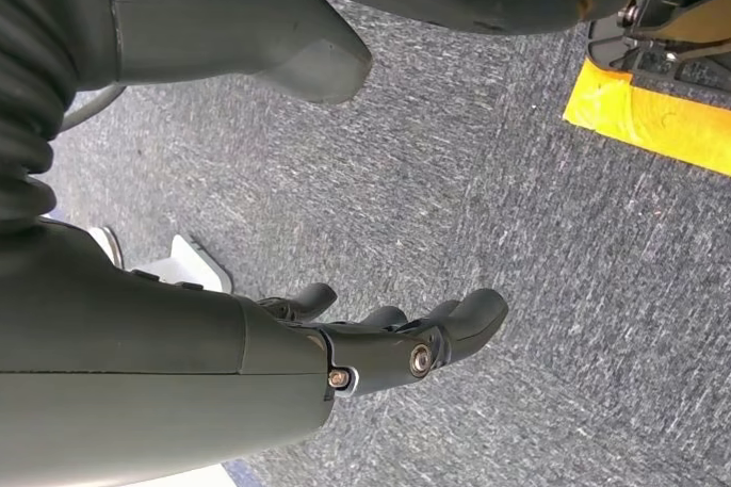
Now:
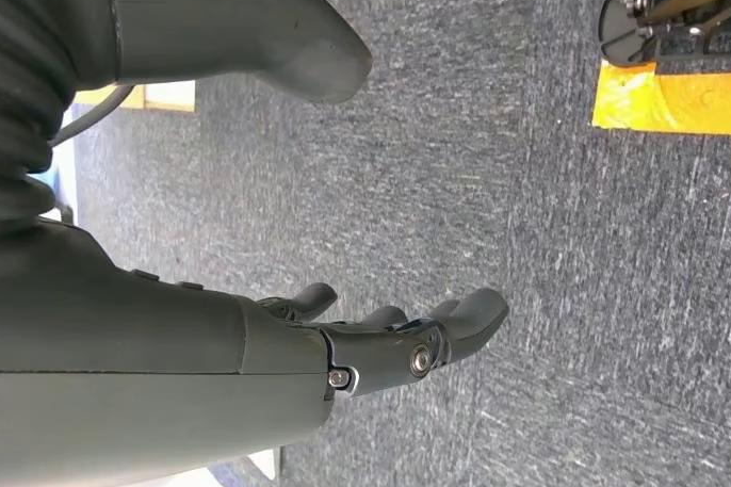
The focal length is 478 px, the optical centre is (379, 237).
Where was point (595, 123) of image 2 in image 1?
[565, 116]
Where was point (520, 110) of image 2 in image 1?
[501, 85]
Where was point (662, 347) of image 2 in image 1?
[571, 332]
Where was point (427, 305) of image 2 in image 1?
[377, 250]
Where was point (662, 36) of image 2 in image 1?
[644, 50]
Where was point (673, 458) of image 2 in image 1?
[556, 423]
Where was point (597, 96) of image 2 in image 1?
[573, 91]
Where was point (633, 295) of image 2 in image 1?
[559, 283]
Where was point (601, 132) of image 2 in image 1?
[568, 127]
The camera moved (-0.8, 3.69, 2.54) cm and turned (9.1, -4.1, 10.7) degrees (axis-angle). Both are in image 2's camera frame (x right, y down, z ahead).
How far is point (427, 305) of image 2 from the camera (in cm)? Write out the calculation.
Same point in image 1: (377, 250)
Lens distortion: small
Corrected for the turn = (377, 250) rotated by (-9.1, 4.1, -10.7) degrees = (421, 324)
Parallax in y = 324 - 305 = 19 px
Pixels from centre = 324 - 237 = 87 px
Depth = (focal length * move down - pixels from centre * move ahead) / parallax = (478 * 3.69 - 87 * 2.54) / 19 = (1763.82 - 220.98) / 19 = 1542.84 / 19 = 81.2 cm
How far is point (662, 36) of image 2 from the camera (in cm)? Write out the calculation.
Same point in image 1: (644, 50)
Lens distortion: small
Corrected for the turn = (644, 50) rotated by (-9.1, 4.1, -10.7) degrees = (641, 80)
Parallax in y = 80 - 36 = 44 px
Pixels from centre = 80 - 237 = -157 px
Depth = (focal length * move down - pixels from centre * move ahead) / parallax = (478 * 3.69 - (-157) * 2.54) / 44 = (1763.82 - (-398.78)) / 44 = 2162.6 / 44 = 49.1 cm
